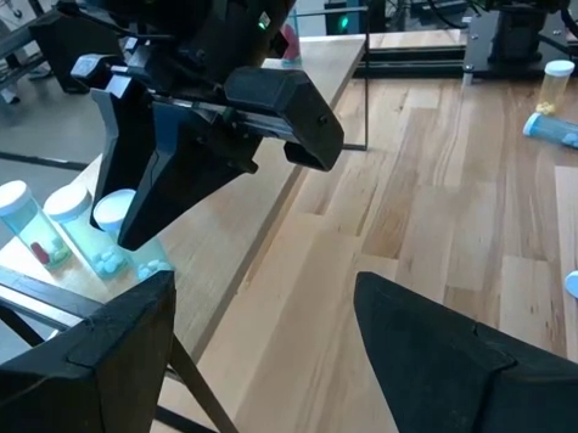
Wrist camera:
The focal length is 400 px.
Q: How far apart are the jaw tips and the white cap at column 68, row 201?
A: 158 millimetres from the fingertips.
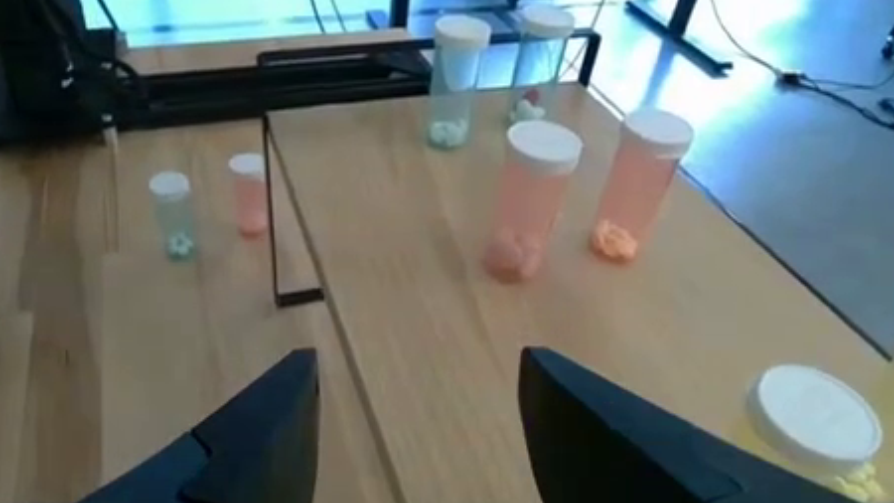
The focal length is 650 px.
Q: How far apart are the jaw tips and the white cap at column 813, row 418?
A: 100 millimetres from the fingertips.
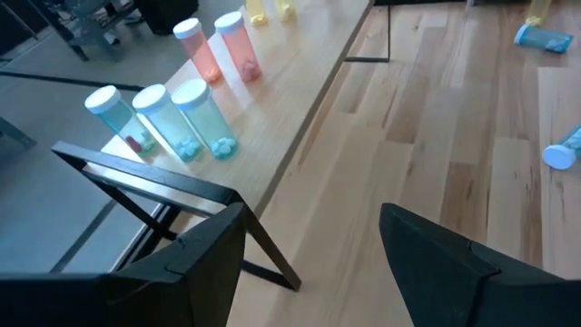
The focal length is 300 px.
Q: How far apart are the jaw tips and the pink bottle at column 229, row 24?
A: 212 millimetres from the fingertips.
